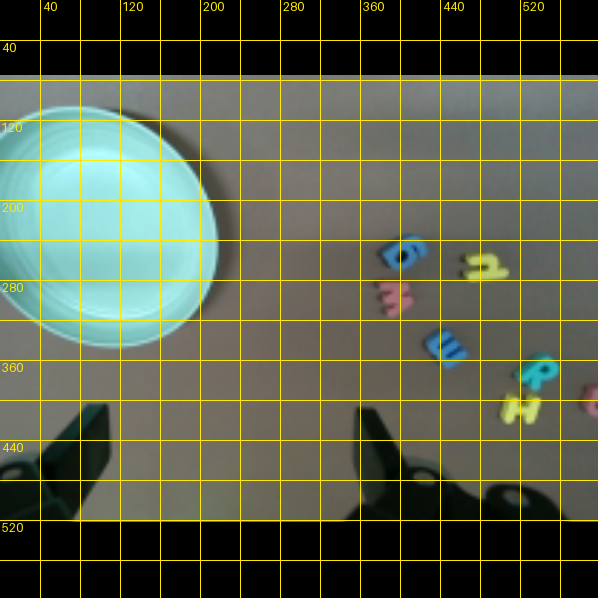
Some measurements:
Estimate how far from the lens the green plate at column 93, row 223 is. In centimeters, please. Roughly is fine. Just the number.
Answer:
35
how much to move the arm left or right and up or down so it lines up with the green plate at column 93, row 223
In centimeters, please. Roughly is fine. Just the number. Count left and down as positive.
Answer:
[13, -9]
